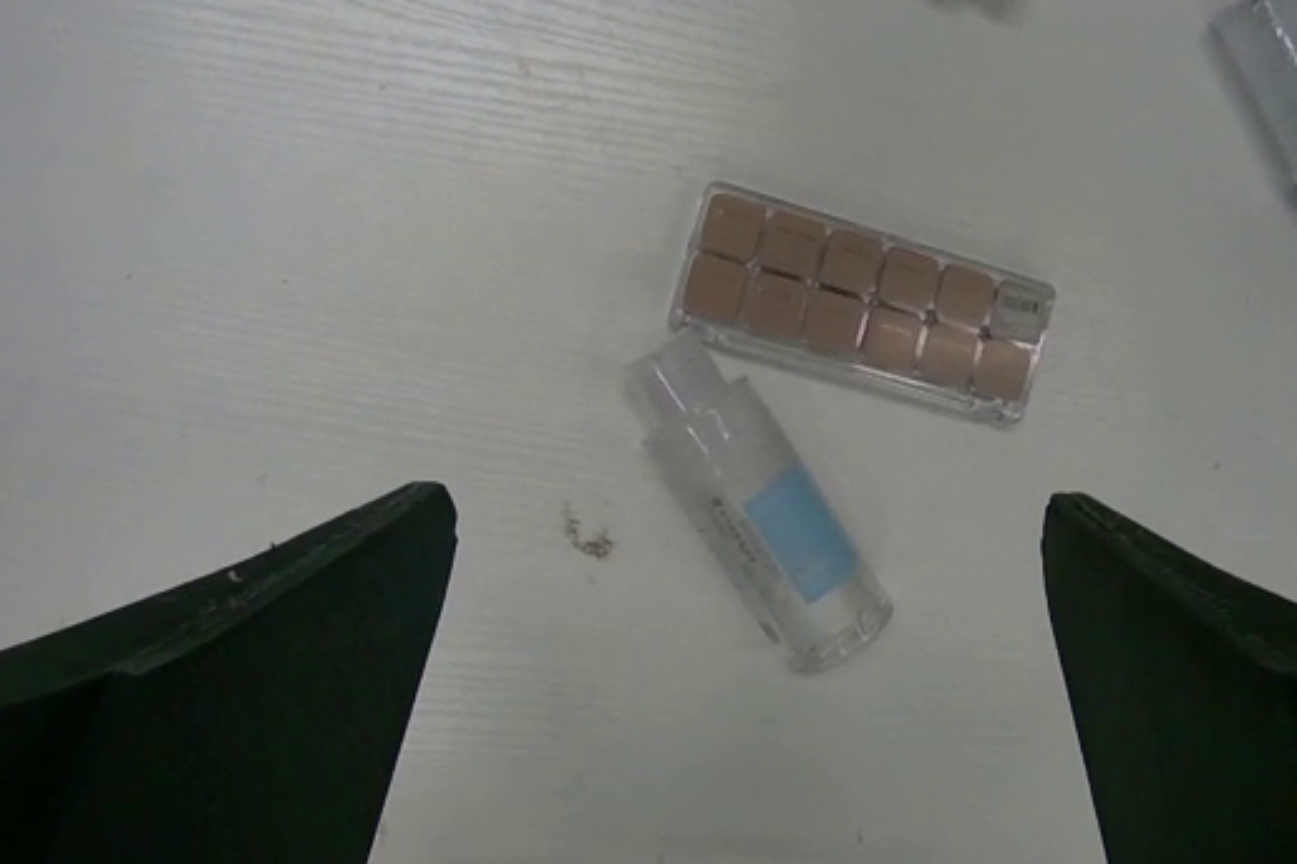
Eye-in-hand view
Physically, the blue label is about 4 cm in length.
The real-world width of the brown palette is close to 5 cm.
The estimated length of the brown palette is 13 cm.
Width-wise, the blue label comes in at 2 cm.
